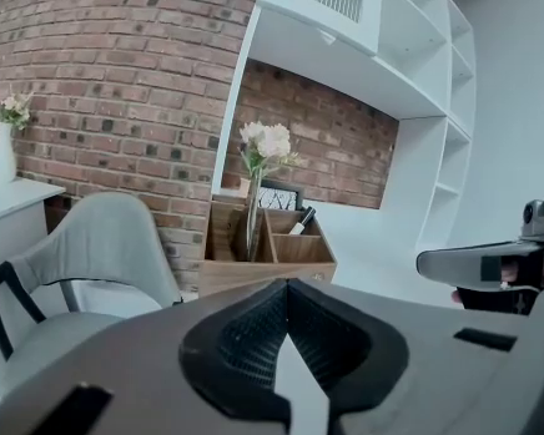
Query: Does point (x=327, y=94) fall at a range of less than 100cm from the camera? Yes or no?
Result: yes
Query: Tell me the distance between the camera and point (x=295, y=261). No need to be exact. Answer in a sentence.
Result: It's about 32cm away.
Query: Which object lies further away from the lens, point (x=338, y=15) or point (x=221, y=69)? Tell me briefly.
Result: Farther: point (x=221, y=69)
